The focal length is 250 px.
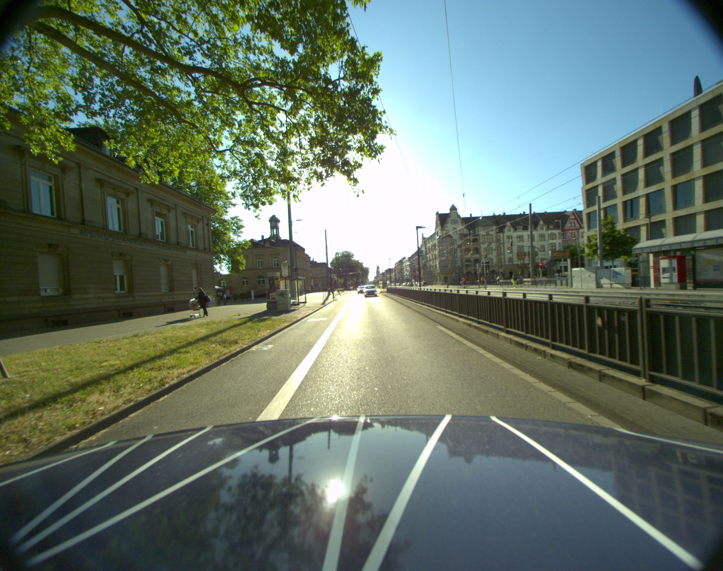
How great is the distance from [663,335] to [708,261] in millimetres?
18626

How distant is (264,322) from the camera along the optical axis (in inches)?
478

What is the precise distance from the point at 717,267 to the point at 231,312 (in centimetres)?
2839

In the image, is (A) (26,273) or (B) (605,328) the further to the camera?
(A) (26,273)

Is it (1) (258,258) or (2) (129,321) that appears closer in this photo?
(2) (129,321)

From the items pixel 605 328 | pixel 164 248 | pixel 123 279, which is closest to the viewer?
pixel 605 328

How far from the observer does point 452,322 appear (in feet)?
28.9

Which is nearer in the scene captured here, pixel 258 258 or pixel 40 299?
pixel 40 299

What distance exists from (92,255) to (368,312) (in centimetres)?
1566

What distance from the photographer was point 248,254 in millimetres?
52500

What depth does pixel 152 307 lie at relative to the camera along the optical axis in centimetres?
1785

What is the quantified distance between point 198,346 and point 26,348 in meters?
6.13

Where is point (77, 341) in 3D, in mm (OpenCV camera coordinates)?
(-10287, 1910, 9162)

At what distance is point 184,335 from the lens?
30.0 ft

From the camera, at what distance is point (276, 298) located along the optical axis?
1895 cm

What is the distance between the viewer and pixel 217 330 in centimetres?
1030

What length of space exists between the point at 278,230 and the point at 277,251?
12.1 m

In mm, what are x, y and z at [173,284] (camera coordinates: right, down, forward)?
(-14864, -293, 19903)

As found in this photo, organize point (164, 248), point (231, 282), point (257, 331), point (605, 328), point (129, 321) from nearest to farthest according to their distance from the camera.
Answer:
point (605, 328), point (257, 331), point (129, 321), point (164, 248), point (231, 282)

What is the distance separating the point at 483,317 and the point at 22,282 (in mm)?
18699

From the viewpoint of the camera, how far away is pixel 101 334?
10.6 meters

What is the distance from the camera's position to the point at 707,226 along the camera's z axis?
26714 millimetres

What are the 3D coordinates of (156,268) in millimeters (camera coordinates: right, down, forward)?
(-14967, -1425, 18450)
